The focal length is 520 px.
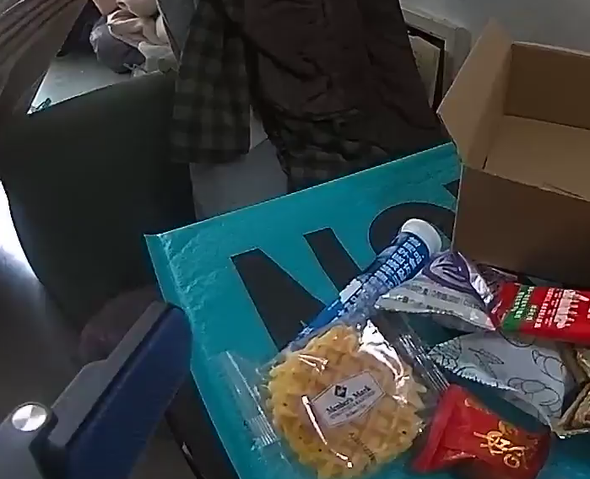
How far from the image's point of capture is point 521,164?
0.45 m

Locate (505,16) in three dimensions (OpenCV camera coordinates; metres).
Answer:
(0.383, -0.412, 0.840)

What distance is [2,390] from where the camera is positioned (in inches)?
45.34

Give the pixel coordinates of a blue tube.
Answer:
[387,277]

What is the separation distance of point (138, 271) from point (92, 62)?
77.2 cm

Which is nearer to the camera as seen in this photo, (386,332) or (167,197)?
(386,332)

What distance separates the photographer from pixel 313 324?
1.058ft

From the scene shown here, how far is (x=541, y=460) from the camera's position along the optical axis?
24.3 centimetres

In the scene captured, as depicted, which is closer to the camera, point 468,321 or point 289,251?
point 468,321

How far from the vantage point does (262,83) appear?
2.742 ft

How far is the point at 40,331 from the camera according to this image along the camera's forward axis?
1.25 metres

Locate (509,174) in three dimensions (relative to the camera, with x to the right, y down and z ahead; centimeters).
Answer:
(19.5, -5.7, 44.3)

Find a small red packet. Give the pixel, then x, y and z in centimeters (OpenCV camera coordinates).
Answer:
(484, 446), at (9.2, 11.2, 24.4)

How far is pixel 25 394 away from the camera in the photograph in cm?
113.7

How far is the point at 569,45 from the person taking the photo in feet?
2.44

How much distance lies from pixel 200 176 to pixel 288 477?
0.67m

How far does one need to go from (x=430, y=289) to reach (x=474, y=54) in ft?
0.72

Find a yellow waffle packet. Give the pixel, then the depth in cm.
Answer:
(344, 404), 26.7 cm

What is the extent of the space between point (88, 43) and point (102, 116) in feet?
2.67

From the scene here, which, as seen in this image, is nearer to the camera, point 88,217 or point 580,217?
point 580,217
